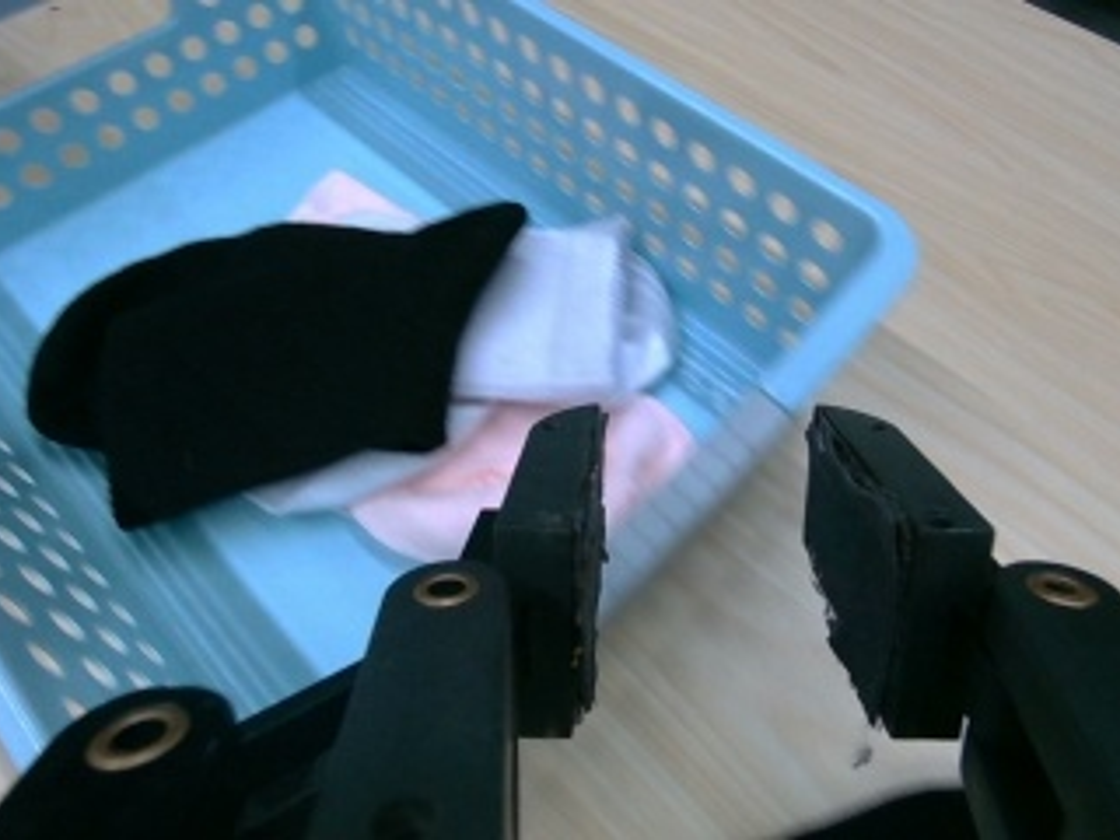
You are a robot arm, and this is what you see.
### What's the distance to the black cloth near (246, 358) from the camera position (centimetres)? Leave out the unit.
23.0

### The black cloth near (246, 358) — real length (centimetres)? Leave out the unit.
14.5

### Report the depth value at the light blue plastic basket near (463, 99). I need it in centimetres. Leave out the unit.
29.6

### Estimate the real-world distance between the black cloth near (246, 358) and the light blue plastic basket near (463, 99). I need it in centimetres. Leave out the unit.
13.5

